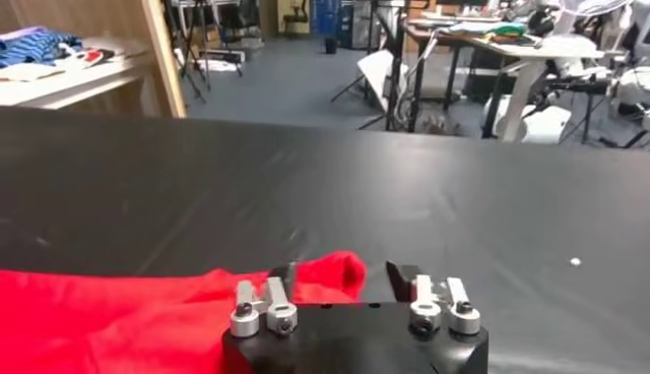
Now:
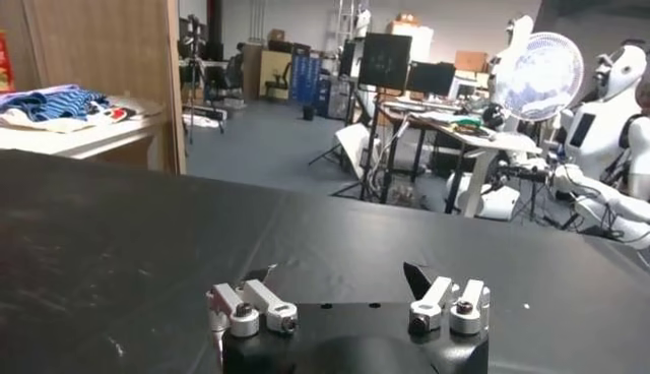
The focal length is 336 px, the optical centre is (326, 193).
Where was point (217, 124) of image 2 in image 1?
[235, 67]
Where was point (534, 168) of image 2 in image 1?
[592, 77]
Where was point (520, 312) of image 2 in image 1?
[562, 267]
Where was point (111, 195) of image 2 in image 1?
[49, 145]
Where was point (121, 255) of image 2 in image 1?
[29, 218]
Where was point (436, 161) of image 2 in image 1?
[472, 85]
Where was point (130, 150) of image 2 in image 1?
[119, 97]
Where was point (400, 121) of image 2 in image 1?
[427, 39]
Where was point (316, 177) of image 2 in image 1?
[339, 114]
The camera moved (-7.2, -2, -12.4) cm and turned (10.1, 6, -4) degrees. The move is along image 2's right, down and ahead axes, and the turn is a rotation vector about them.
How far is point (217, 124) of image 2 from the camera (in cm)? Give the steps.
In image 1: (235, 67)
Lens distortion: small
Without the rotation = (235, 67) rotated by (-10.1, -6, 4) degrees = (209, 121)
Disparity in x = 209 - 217 = -8 px, too small to triangulate
Estimated depth ≈ 457.0 cm
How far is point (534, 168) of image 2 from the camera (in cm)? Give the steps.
In image 1: (592, 77)
Lens distortion: small
Without the rotation = (592, 77) rotated by (-10.1, -6, 4) degrees = (535, 161)
Disparity in y = 161 - 168 = -7 px, too small to triangulate
Estimated depth ≈ 139.8 cm
